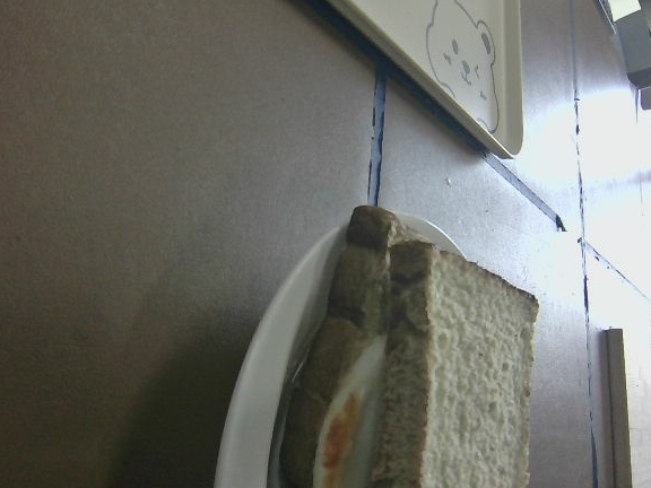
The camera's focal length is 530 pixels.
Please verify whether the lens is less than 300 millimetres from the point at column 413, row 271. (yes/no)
Yes
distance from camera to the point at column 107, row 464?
5.6 inches
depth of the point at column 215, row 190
7.2 inches
